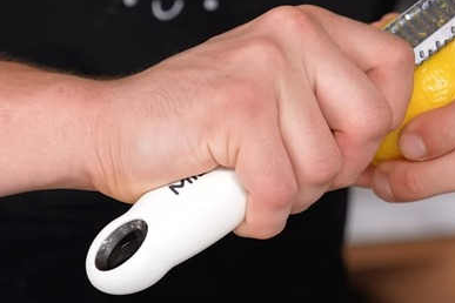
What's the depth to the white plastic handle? 74.1 centimeters
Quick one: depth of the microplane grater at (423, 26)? 83.3 centimeters
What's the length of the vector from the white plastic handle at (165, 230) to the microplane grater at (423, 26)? 16.0 centimeters
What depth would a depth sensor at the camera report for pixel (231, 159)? 75.5 centimeters
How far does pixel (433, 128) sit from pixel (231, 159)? 13.4 centimeters
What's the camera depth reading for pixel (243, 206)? 76.3 centimeters
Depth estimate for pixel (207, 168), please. 76.1 centimeters
